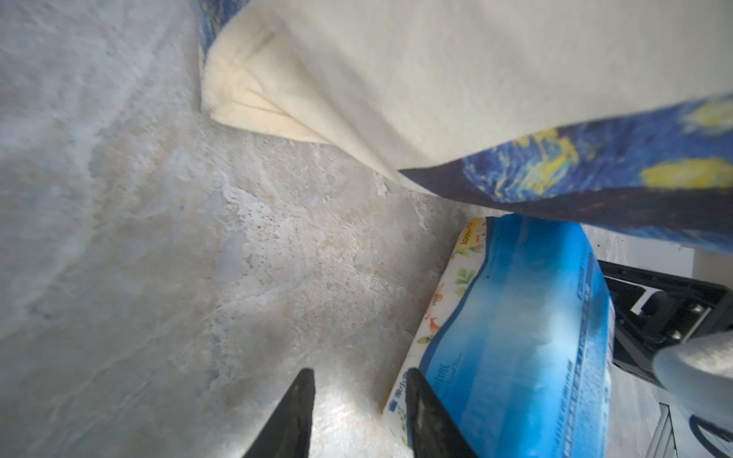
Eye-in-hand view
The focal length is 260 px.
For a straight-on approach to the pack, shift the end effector 2.5 in right and 0.1 in up.
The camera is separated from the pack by 4.2 in.
